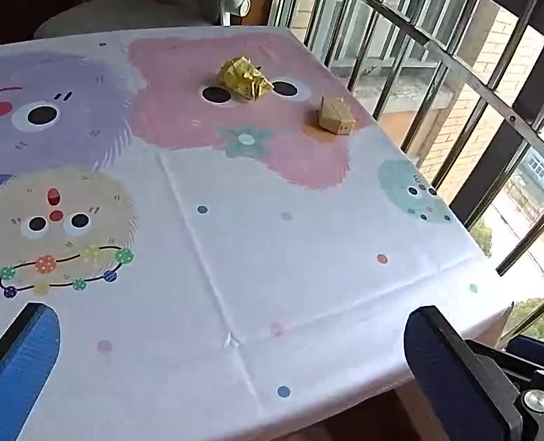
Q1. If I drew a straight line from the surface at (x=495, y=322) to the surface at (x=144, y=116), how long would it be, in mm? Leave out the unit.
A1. 541

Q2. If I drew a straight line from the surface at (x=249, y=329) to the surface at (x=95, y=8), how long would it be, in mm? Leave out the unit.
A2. 1217

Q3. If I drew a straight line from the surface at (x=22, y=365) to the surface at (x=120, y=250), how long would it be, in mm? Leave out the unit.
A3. 340

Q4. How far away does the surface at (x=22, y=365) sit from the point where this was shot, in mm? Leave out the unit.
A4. 85

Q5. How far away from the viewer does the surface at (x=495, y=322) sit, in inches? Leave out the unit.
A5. 19.1

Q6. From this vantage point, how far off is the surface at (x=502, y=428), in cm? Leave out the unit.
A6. 6.8

